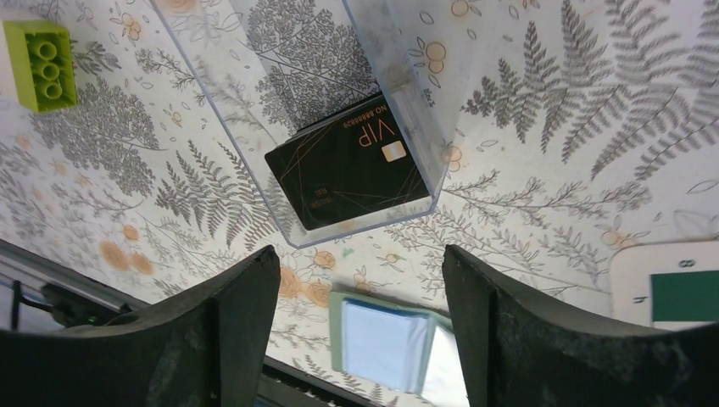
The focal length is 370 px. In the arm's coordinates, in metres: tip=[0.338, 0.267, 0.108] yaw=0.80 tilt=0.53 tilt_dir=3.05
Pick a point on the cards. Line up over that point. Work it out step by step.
Cards: pixel (356, 174)
Going straight down, the gripper lands at: (397, 197)
Error right in the image ≈ -0.024 m
Error up in the image ≈ 0.010 m
Image right, in the arm's axes = (cos(yaw), sin(yaw)) = (cos(0.80), sin(0.80)) = (0.697, 0.717)
Image up, in the arm's axes = (-sin(yaw), cos(yaw)) = (-0.717, 0.697)
Move = error right × image right + error up × image up = -0.024 × (0.697, 0.717) + 0.010 × (-0.717, 0.697) = (-0.024, -0.010) m
Goal = tip + move = (0.338, 0.267) + (-0.024, -0.010) = (0.314, 0.257) m
Distance to move = √((-0.024)² + (-0.010)²) = 0.026 m
Already lined up (within 0.02 m)? 0.026 ≥ 0.02, so no
